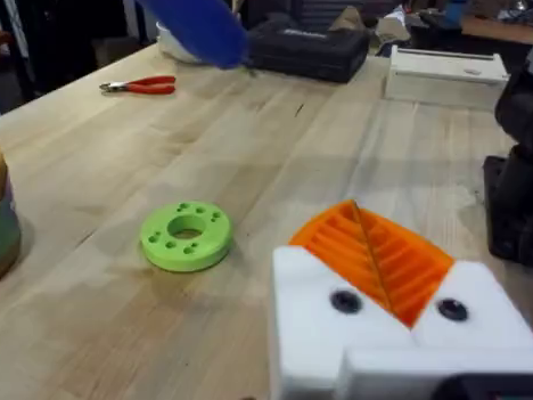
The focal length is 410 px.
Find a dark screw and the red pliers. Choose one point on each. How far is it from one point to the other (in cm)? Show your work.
Dark screw: at (345, 302), depth: about 11.3 cm
Red pliers: at (154, 86), depth: about 73.6 cm
Difference across the image: about 30.4 cm
Depth difference = 73.6 - 11.3 = 62.3 cm
Total distance = sqrt(difference across the image^2 + depth difference^2) = sqrt(30.4^2 + 62.3^2) = 69.3 cm
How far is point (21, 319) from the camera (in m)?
0.342
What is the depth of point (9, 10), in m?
2.215
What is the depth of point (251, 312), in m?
0.351
